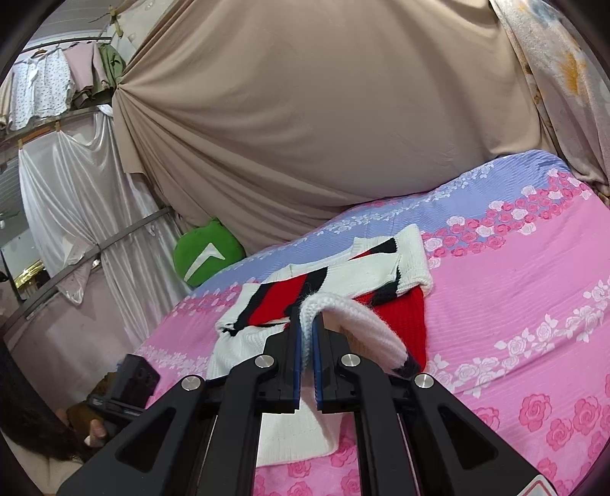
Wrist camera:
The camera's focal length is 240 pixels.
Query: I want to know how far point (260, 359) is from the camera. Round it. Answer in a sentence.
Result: The z-distance from the camera to point (260, 359) is 8 cm.
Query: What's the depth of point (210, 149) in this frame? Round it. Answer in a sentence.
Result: The depth of point (210, 149) is 75 cm.
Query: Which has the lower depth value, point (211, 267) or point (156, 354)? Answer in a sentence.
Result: Between point (211, 267) and point (156, 354), the lens is nearest to point (156, 354).
